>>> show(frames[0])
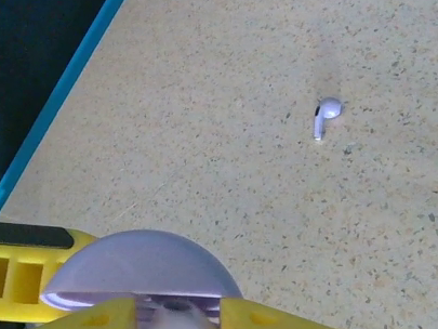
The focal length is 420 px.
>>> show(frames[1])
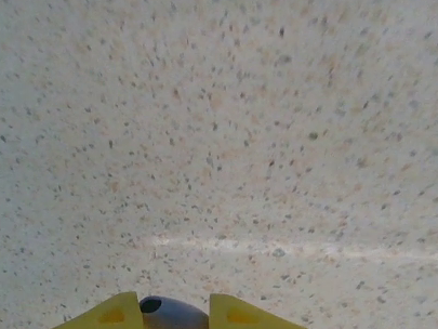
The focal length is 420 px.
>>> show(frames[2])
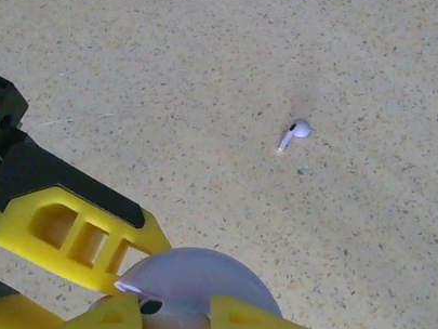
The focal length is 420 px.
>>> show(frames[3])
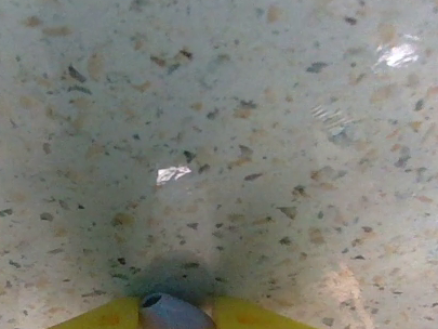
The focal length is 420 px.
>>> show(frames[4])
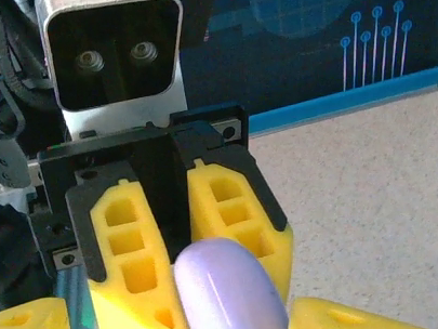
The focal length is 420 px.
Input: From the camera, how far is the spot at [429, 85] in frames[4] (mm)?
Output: The image puts the spot at [429, 85] in frames[4] at a depth of 830 mm.
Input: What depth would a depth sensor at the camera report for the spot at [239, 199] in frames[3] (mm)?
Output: The spot at [239, 199] in frames[3] is at a depth of 76 mm.
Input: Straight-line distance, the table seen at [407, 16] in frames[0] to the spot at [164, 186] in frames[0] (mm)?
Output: Measured in 3D, the distance from the table seen at [407, 16] in frames[0] to the spot at [164, 186] in frames[0] is 246 mm.
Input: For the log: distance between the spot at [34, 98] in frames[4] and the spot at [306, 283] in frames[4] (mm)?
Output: The distance from the spot at [34, 98] in frames[4] to the spot at [306, 283] in frames[4] is 386 mm.
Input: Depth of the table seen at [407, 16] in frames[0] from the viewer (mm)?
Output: The estimated depth of the table seen at [407, 16] in frames[0] from the camera is 329 mm.
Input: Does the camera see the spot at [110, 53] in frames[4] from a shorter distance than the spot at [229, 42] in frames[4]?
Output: Yes
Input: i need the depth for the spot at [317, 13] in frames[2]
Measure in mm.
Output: The z-distance from the camera to the spot at [317, 13] in frames[2] is 429 mm.
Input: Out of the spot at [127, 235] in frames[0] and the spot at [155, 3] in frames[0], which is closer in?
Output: Of the spot at [127, 235] in frames[0] and the spot at [155, 3] in frames[0], the lower depth value goes to the spot at [127, 235] in frames[0].
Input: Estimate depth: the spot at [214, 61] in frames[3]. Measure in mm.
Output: The spot at [214, 61] in frames[3] appears at a camera distance of 61 mm.
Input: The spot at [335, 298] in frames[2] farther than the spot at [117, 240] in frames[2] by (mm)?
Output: Along the viewing axis, the spot at [335, 298] in frames[2] lies beyond the spot at [117, 240] in frames[2] by 209 mm.
